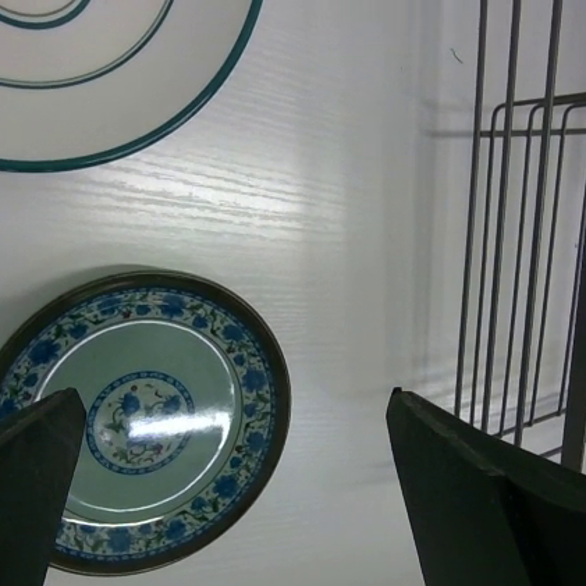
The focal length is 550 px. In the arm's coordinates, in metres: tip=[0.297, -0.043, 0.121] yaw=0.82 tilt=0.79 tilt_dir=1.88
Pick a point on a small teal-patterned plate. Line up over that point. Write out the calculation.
Small teal-patterned plate: pixel (173, 362)
Where the gripper would land: (130, 330)
Error right in the image ≈ 0.021 m
Error up in the image ≈ -0.018 m
Image right, in the arm's axes = (cos(yaw), sin(yaw)) = (cos(0.82), sin(0.82)) = (0.682, 0.731)
Image up, in the arm's axes = (-sin(yaw), cos(yaw)) = (-0.731, 0.682)
Move = error right × image right + error up × image up = 0.021 × (0.682, 0.731) + (-0.018) × (-0.731, 0.682) = (0.027, 0.003) m
Goal = tip + move = (0.297, -0.043) + (0.027, 0.003) = (0.324, -0.040) m
Distance to move = √(0.027² + 0.003²) = 0.027 m
Lined up before the move (within 0.02 m)? 0.027 ≥ 0.02, so no
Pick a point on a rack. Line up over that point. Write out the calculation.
Rack: pixel (556, 341)
Where the gripper would land: (130, 330)
Error right in the image ≈ 0.308 m
Error up in the image ≈ -0.037 m
Image right, in the arm's axes = (cos(yaw), sin(yaw)) = (cos(0.82), sin(0.82)) = (0.682, 0.731)
Image up, in the arm's axes = (-sin(yaw), cos(yaw)) = (-0.731, 0.682)
Move = error right × image right + error up × image up = 0.308 × (0.682, 0.731) + (-0.037) × (-0.731, 0.682) = (0.237, 0.200) m
Goal = tip + move = (0.297, -0.043) + (0.237, 0.200) = (0.534, 0.157) m
Distance to move = √(0.237² + 0.200²) = 0.310 m
Lined up before the move (within 0.02 m)? 0.310 ≥ 0.02, so no
